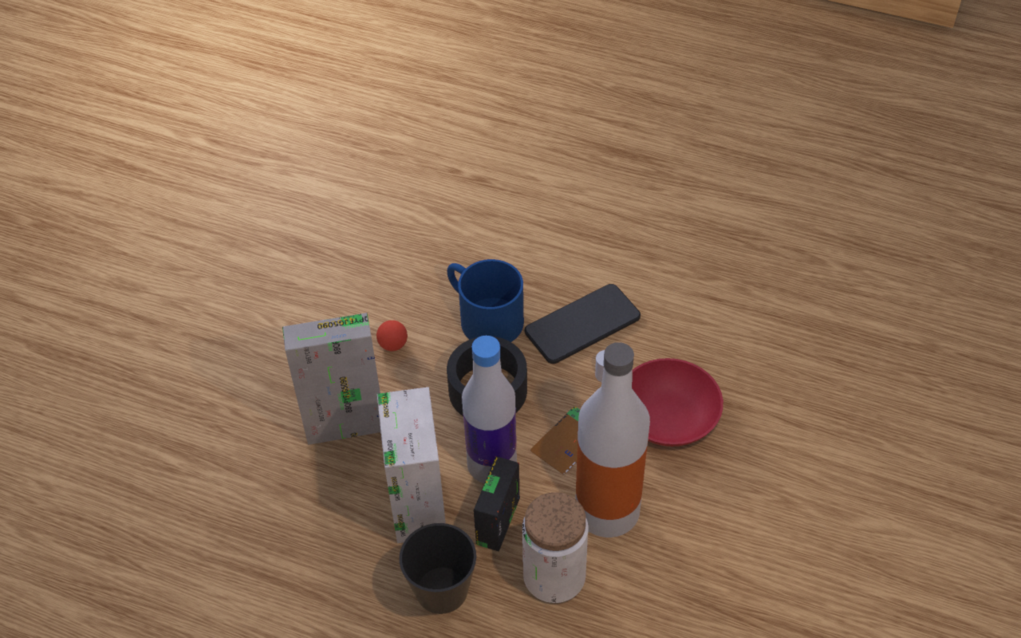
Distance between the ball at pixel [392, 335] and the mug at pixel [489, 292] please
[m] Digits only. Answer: 0.15
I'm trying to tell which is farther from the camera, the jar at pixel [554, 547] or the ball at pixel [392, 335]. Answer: ball
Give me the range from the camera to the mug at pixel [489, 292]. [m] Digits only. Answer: 1.79
